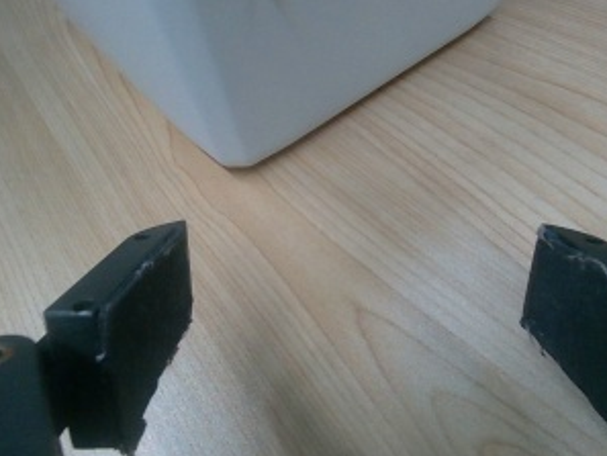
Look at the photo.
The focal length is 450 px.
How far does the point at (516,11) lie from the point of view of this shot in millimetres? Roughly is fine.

That's 213 millimetres.

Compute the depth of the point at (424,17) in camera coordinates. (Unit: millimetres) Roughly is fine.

I'd estimate 177 millimetres.

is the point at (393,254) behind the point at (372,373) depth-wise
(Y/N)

Y.

